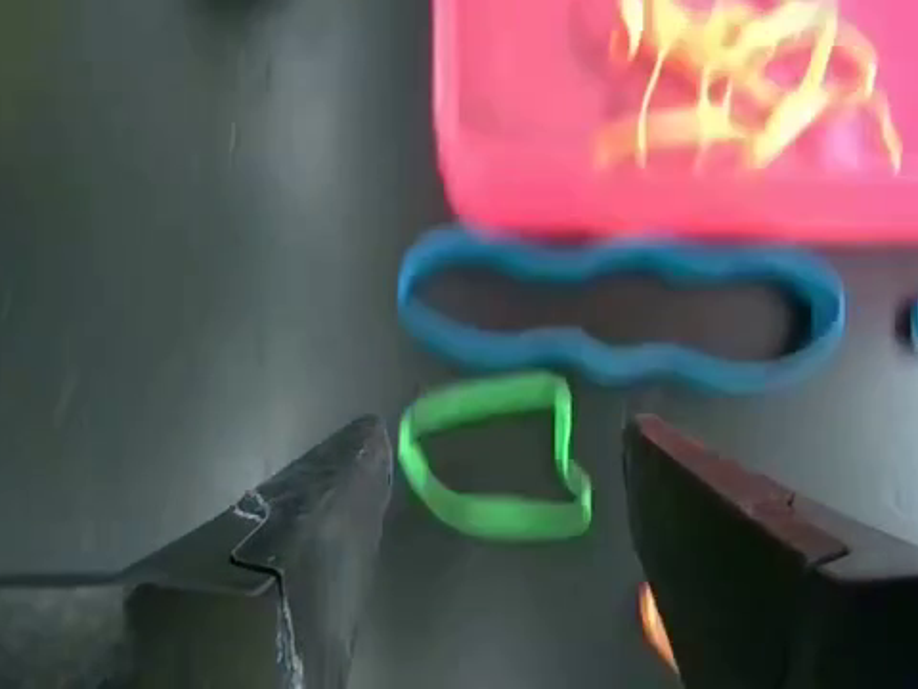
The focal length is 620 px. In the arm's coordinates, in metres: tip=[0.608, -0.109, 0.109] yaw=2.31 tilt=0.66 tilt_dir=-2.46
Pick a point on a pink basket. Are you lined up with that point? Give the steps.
Pink basket: pixel (521, 48)
Going straight down, the gripper lands at: (474, 486)
Gap right in the picture: about 0.019 m
Gap up in the picture: about 0.168 m
Picture right, in the arm's axes = (cos(yaw), sin(yaw)) = (cos(2.31), sin(2.31)) = (-0.674, 0.739)
Picture up, in the arm's axes = (-sin(yaw), cos(yaw)) = (-0.739, -0.674)
Move = gap right * picture right + gap up * picture up = 0.019 * (-0.674, 0.739) + 0.168 * (-0.739, -0.674) = (-0.137, -0.099) m
New position = tip + move = (0.608, -0.109) + (-0.137, -0.099) = (0.471, -0.208) m
Distance to move = sqrt((-0.137)^2 + (-0.099)^2) = 0.169 m
Lined up (within 0.02 m)? 0.169 >= 0.02, so no
